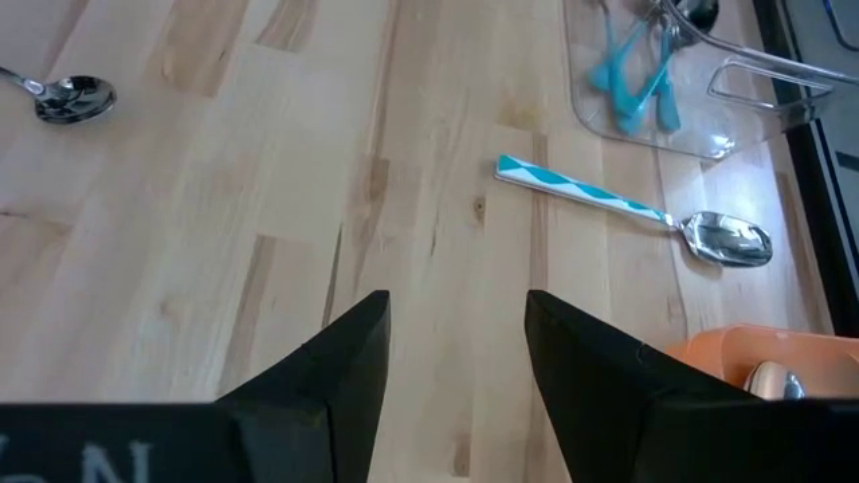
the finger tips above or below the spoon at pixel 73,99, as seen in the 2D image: below
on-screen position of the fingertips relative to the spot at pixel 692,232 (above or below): below
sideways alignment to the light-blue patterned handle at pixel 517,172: 48 millimetres right
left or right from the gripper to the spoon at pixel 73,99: left
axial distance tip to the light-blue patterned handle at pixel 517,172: 185 millimetres
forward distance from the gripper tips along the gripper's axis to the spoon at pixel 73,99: 149 millimetres
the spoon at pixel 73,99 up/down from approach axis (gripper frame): 43 millimetres up
